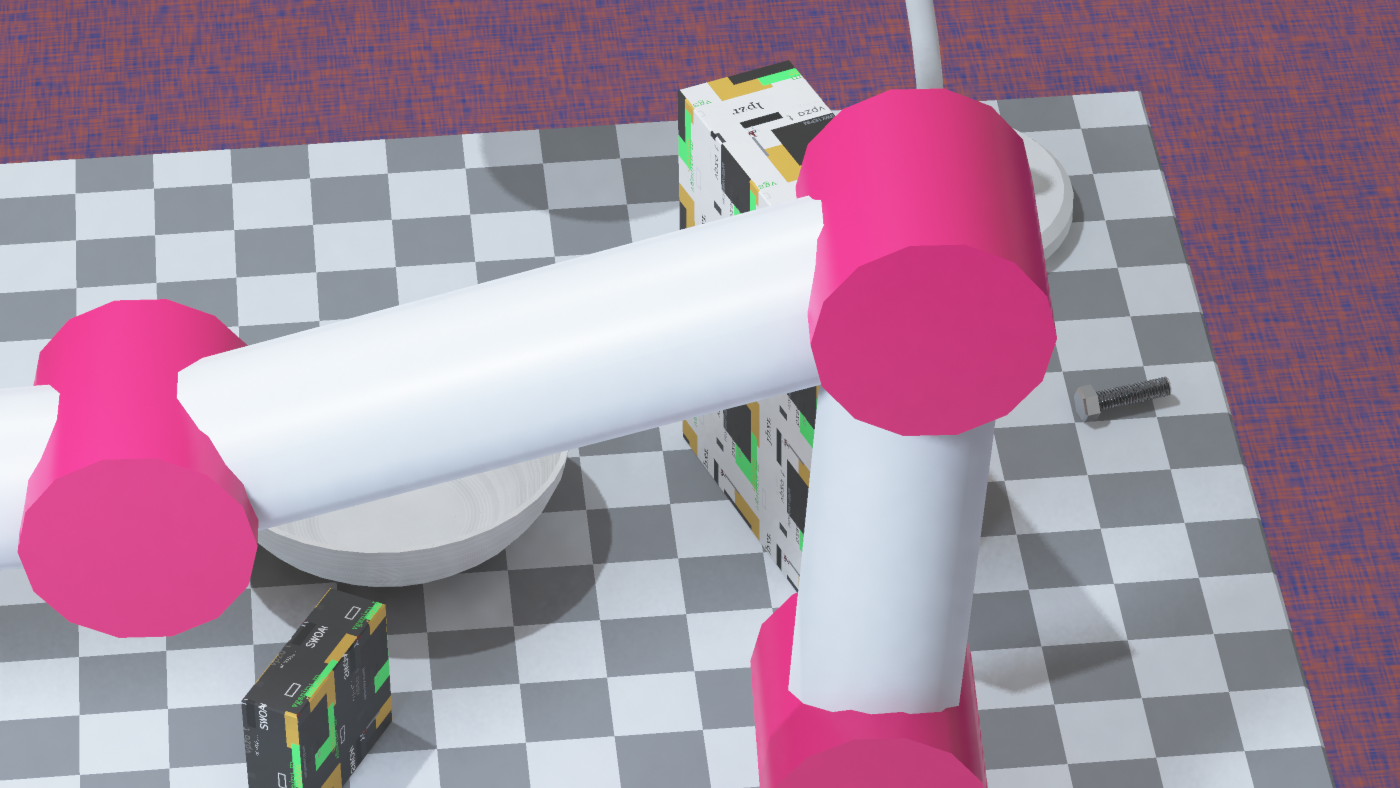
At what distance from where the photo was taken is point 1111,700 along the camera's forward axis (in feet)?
7.980

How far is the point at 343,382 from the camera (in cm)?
210.3

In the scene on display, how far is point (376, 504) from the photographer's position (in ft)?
8.338

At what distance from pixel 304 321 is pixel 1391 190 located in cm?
160.0

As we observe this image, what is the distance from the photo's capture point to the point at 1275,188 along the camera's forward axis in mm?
4081

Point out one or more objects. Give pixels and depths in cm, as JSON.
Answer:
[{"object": "bolt", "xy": [1117, 396], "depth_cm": 259.0}]

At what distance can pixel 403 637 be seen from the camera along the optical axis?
2.472m

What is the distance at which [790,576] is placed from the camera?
2495 millimetres

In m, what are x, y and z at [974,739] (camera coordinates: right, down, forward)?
(0.115, 0.145, 2.213)

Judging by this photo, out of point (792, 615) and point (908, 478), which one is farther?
point (792, 615)

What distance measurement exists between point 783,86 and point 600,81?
69.01 inches

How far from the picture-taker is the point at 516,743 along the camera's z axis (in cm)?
241.3

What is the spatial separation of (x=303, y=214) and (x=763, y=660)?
569mm

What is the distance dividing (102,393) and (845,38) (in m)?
2.173

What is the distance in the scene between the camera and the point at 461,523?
2530 mm

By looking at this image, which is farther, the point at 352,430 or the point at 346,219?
the point at 346,219

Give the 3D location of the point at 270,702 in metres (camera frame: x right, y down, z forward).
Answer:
(-0.190, 0.136, 2.329)

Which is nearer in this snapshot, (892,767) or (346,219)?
(892,767)
